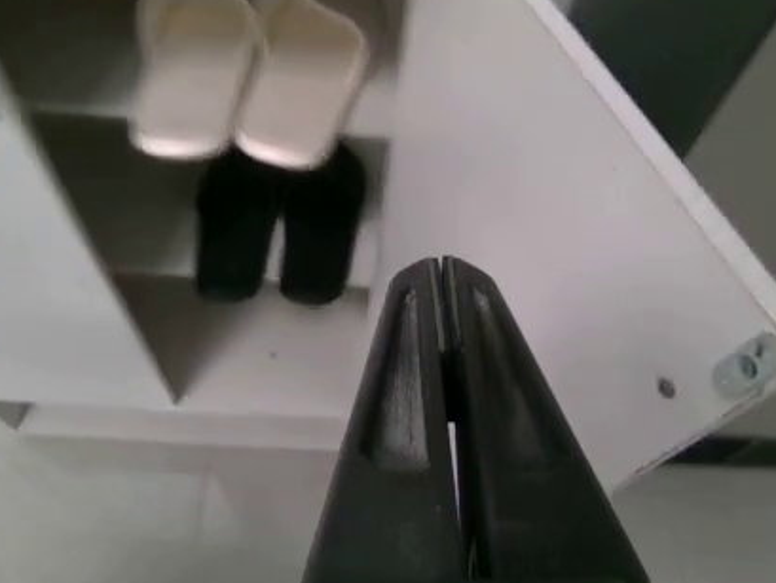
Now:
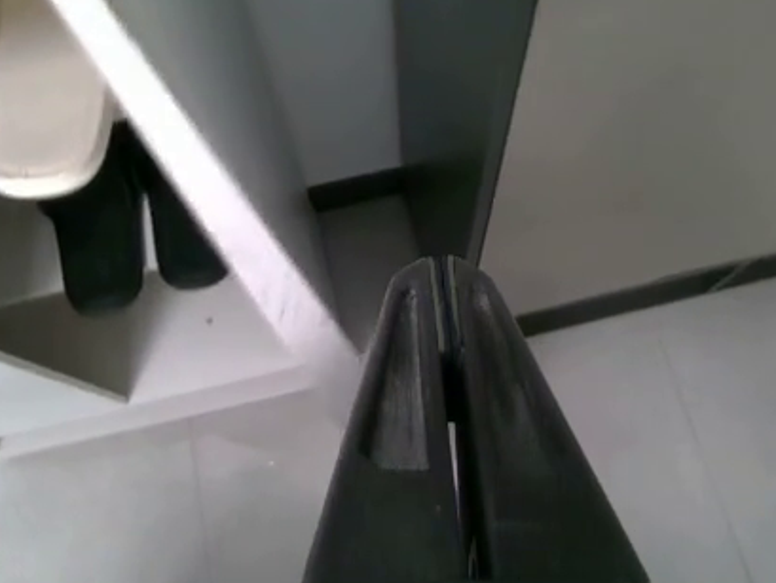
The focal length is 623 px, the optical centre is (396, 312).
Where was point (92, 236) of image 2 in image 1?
[228, 230]
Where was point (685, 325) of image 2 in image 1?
[692, 491]
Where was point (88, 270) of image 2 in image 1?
[219, 261]
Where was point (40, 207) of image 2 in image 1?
[195, 202]
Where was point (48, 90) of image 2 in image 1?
[301, 94]
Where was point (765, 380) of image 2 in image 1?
[759, 565]
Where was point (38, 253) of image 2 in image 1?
[176, 236]
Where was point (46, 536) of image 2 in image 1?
[33, 522]
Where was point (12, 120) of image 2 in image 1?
[268, 107]
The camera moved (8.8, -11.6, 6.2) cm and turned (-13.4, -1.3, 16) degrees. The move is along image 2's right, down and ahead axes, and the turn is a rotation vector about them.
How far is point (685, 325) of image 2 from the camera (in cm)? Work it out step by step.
Match in image 1: (692, 491)
Lens distortion: small
Corrected for the turn = (692, 491) rotated by (13.4, 1.3, -16) degrees = (720, 255)
Shift in y = 255 − 325 = -70 px
Pixels from centre = 255 − 312 = -57 px
Depth = (focal length × move down − pixels from centre × move ahead) ÷ shift = (623 × (-11.6) − (-57) × 6.2) ÷ (-70) = (-7226.8 − (-353.4)) ÷ (-70) = -6873.4 ÷ (-70) = 98.2 cm
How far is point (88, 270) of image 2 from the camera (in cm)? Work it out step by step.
Match in image 1: (219, 261)
Lens distortion: small
Corrected for the turn = (219, 261) rotated by (13.4, 1.3, -16) degrees = (200, 163)
Shift in x = 200 − 88 = 112 px
Pixels from centre = 200 − 396 = -196 px
Depth = (focal length × move right − pixels from centre × move ahead) ÷ shift = (623 × 8.8 − (-196) × 6.2) ÷ 112 = (5482.4 − (-1215.2)) ÷ 112 = 6697.6 ÷ 112 = 59.8 cm
